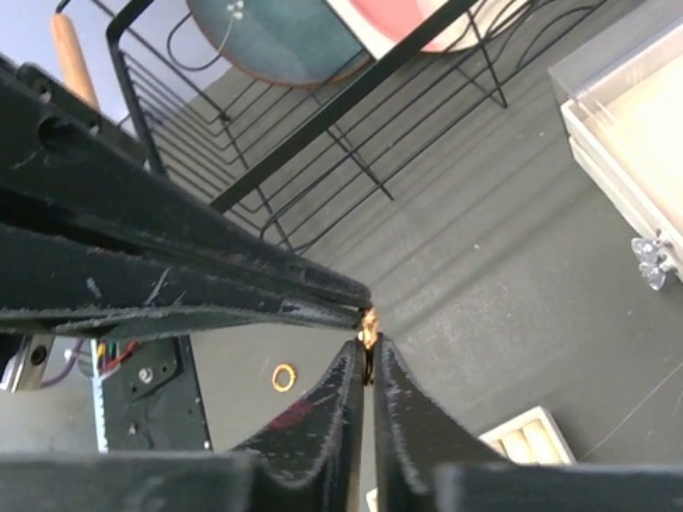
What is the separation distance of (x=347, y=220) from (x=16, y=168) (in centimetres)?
40.7

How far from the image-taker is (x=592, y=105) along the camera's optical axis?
0.359 meters

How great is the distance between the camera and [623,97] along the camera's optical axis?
14.20 inches

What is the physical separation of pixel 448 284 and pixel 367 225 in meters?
0.101

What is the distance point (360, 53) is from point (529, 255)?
0.940 ft

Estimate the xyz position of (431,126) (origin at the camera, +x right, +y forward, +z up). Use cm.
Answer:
(8.2, 49.5, 11.7)

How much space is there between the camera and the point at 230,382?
1.650ft

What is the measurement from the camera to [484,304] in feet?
1.324

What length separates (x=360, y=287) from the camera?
0.142 m

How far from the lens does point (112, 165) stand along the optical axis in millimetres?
114

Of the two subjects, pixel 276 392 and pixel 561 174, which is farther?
pixel 276 392

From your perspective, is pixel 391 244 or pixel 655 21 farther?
pixel 391 244

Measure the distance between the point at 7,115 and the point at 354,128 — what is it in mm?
456

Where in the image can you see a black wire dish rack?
[357,118]

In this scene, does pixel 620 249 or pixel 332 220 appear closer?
pixel 620 249

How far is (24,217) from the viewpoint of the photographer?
0.109 m

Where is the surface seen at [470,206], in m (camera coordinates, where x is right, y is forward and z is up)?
(0.106, 0.443, 0.040)

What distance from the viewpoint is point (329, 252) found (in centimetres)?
50.1
